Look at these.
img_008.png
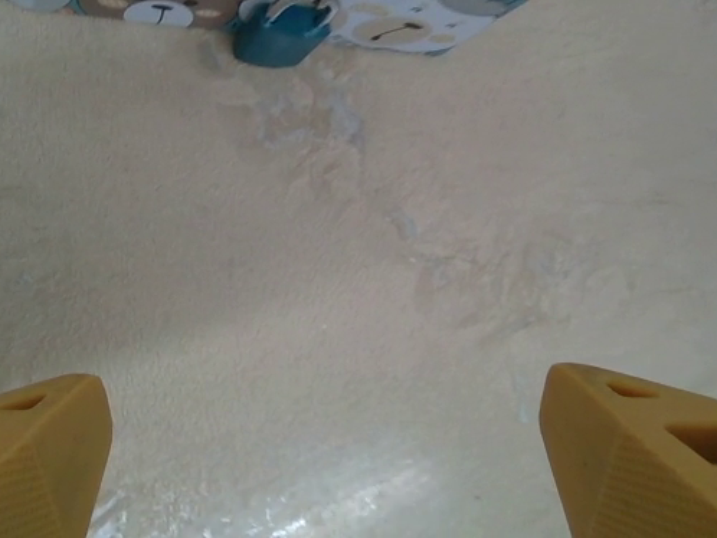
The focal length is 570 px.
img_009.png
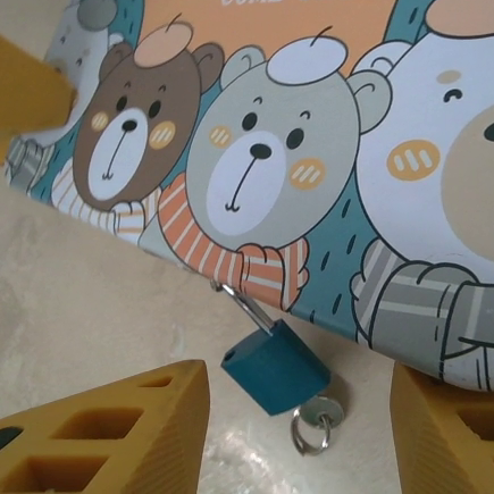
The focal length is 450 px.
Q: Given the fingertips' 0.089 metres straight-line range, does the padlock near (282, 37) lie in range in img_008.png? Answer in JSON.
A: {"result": false}
